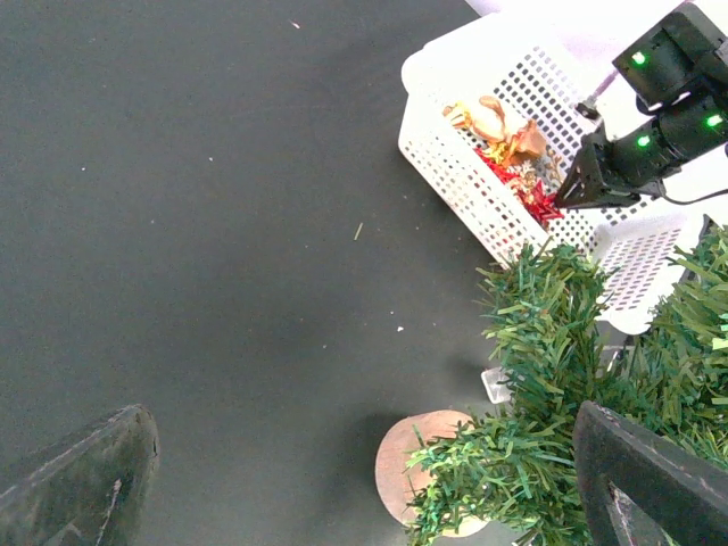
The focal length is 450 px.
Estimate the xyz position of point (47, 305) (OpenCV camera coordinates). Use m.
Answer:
(-0.237, 0.022, 0.328)

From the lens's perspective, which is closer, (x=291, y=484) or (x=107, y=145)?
(x=291, y=484)

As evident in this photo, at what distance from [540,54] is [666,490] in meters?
0.65

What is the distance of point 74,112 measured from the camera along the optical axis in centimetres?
38.9

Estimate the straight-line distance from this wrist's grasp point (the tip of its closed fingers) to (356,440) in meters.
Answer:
0.30

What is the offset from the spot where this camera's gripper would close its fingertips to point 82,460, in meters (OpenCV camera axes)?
(-0.046, -0.004, -0.025)

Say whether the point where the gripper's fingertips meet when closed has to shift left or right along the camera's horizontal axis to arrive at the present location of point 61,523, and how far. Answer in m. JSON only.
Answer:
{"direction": "left", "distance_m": 0.047}

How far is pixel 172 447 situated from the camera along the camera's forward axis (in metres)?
0.33

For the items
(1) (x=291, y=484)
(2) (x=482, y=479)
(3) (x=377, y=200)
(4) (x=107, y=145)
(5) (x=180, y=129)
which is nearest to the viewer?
(2) (x=482, y=479)

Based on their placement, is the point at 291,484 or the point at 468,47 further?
the point at 468,47

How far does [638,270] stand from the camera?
485mm

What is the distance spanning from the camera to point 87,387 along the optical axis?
0.32 meters

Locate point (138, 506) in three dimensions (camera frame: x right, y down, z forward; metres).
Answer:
(-0.045, 0.045, 0.087)

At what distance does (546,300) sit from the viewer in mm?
199

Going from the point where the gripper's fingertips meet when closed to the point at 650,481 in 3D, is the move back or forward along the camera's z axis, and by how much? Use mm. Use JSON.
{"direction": "back", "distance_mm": 26}

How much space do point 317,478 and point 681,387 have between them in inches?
10.80

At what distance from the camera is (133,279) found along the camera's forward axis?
0.36m

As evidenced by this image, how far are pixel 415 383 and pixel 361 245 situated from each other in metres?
0.15

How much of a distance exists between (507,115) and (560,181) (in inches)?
4.45

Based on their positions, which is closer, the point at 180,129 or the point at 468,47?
the point at 180,129

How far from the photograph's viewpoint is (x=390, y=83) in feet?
1.82

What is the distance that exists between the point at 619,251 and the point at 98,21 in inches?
24.47

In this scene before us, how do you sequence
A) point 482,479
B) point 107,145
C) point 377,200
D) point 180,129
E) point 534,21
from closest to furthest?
point 482,479 → point 107,145 → point 180,129 → point 377,200 → point 534,21

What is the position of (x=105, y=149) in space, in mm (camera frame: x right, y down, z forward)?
(-228, -111, 387)

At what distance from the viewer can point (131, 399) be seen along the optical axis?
327 millimetres

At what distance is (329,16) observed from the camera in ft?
1.83

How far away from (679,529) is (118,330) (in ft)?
1.19
